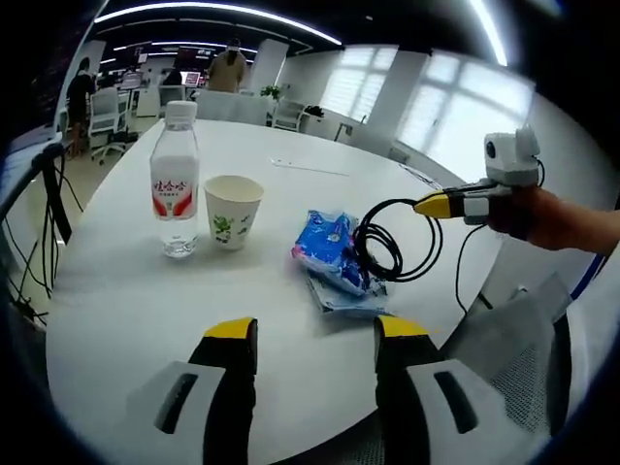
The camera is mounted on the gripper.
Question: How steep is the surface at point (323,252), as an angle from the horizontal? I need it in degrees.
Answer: 12

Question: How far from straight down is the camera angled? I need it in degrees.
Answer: 56

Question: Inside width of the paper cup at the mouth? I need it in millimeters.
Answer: 60

